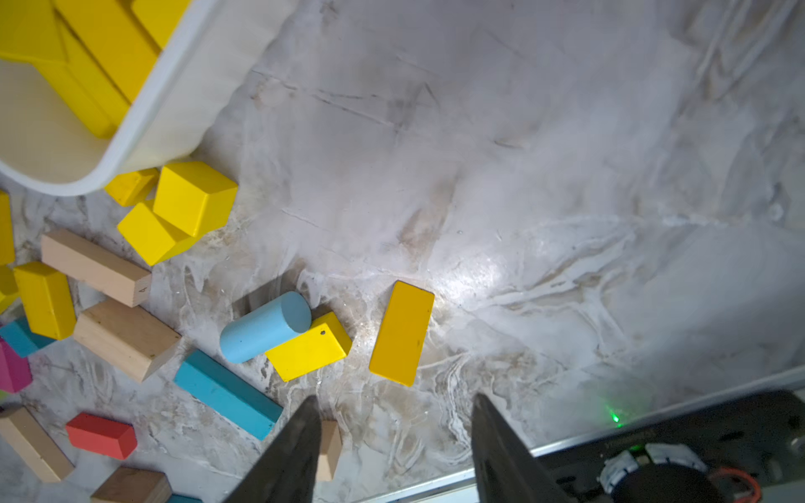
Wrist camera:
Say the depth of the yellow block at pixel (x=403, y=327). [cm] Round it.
18 cm
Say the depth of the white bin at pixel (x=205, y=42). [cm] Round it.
12 cm
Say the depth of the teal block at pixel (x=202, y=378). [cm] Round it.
23 cm
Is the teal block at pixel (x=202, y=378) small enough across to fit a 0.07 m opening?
yes
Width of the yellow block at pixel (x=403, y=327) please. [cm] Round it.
3 cm
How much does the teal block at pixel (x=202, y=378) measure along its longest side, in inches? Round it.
3 in
